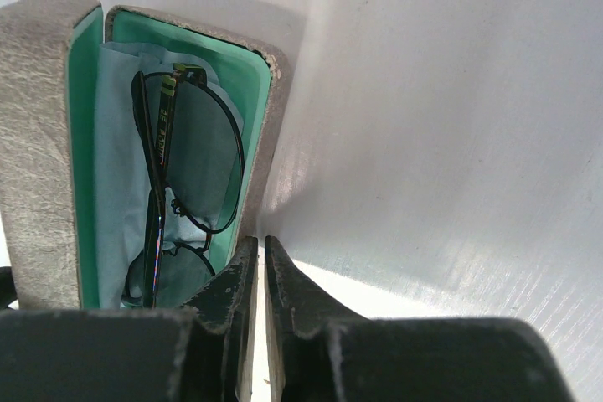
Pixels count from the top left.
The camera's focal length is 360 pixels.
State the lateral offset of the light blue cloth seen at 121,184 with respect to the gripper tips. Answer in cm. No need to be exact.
left: 6 cm
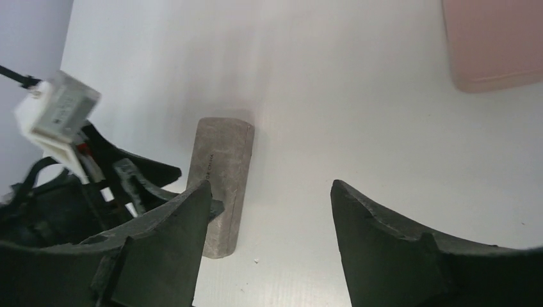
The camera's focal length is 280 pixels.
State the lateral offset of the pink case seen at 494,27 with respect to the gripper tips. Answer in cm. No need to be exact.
right: 19 cm
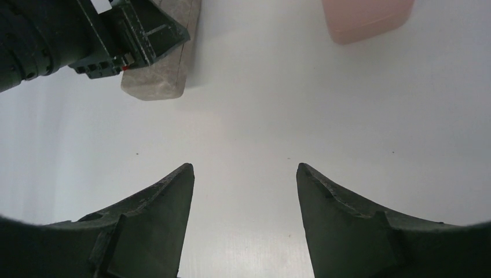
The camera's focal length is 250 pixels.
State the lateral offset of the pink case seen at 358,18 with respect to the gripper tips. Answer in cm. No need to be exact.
right: 10 cm
